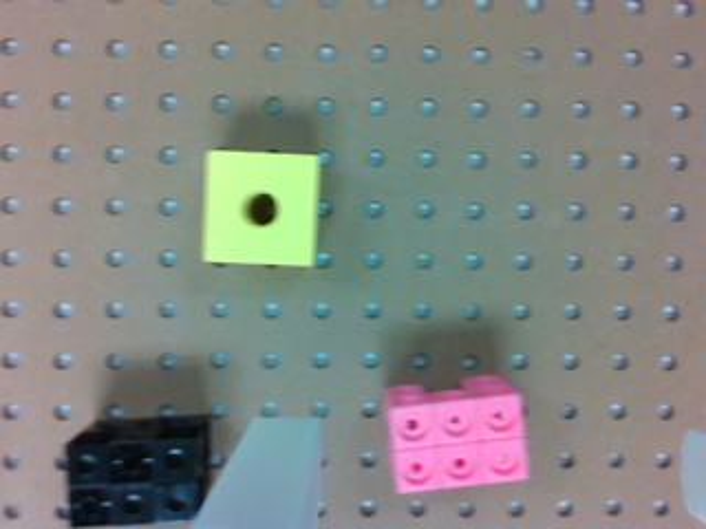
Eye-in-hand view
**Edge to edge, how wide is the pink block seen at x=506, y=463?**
around 0.7 in

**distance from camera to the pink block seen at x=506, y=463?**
around 12.1 in

